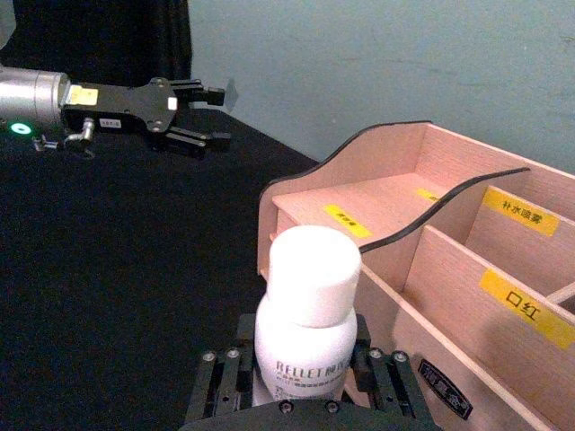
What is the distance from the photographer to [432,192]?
1.120 feet

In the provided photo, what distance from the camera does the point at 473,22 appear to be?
365 millimetres

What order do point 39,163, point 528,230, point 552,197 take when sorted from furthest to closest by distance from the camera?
point 39,163 → point 552,197 → point 528,230

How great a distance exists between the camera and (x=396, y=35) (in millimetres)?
439

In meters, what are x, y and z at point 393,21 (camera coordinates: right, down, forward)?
(0.135, -0.241, 0.437)

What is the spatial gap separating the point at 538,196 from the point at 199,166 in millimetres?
450

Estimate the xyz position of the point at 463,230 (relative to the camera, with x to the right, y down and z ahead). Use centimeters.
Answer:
(13.6, 1.1, 26.9)

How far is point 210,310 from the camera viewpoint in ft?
0.99

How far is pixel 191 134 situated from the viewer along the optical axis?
1.086 feet

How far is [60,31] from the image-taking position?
74.8 cm

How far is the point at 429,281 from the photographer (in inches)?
9.60

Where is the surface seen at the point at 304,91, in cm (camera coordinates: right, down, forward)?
(3.2, -21.4, 60.7)

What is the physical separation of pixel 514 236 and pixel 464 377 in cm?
12.9

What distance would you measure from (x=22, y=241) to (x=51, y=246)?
34 millimetres

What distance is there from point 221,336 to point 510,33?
387 mm

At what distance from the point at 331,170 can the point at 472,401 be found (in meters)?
0.21

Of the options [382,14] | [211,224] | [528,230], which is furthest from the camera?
[382,14]

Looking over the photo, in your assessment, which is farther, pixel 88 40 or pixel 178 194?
pixel 88 40

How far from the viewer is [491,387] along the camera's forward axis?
0.493 ft

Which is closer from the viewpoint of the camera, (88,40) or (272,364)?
(272,364)

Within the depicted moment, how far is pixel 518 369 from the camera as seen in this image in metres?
0.20

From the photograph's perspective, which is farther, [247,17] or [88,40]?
[88,40]

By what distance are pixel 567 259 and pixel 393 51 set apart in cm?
33.2
